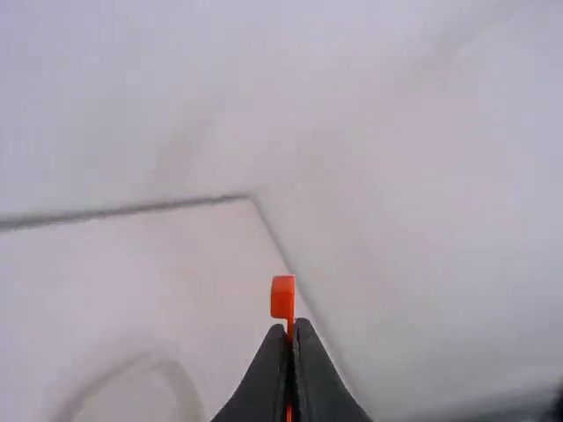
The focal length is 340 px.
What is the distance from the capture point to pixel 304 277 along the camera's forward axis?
1025 mm

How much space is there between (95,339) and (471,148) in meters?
0.85

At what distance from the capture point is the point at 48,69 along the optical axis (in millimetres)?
299

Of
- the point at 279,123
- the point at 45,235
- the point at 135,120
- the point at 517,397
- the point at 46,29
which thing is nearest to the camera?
the point at 46,29

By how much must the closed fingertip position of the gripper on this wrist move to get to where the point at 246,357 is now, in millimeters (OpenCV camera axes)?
(-90, 267, 627)

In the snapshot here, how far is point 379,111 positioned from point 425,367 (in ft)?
2.24

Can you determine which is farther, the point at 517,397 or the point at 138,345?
the point at 517,397

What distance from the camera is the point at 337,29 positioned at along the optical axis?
47.4 centimetres

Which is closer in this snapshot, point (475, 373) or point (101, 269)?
point (101, 269)

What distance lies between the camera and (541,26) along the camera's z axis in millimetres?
723

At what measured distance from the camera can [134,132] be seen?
454 millimetres

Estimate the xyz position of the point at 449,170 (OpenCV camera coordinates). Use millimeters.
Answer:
(388, -107, 829)

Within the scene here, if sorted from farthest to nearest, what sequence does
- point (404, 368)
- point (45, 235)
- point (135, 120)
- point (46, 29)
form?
point (404, 368) > point (45, 235) > point (135, 120) > point (46, 29)

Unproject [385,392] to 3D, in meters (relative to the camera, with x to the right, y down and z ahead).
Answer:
(0.270, 0.498, 0.952)

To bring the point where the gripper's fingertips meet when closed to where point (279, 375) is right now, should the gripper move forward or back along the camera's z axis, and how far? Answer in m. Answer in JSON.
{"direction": "back", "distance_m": 0.030}

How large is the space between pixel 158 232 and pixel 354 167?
523 mm

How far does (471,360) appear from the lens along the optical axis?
0.85m

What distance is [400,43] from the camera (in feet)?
2.03

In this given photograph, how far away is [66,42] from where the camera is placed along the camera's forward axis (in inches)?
11.18

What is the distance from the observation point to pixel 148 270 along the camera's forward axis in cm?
62.5

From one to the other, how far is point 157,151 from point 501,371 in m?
0.91

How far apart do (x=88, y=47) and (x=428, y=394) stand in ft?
3.37

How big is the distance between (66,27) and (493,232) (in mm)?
870

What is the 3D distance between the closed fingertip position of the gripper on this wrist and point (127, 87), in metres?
0.37

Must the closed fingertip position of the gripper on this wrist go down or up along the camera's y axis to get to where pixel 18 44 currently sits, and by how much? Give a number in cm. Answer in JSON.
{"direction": "up", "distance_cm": 16.7}

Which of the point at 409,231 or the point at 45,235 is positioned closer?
the point at 45,235

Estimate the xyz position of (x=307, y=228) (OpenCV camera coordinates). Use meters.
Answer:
(0.053, 0.040, 1.005)
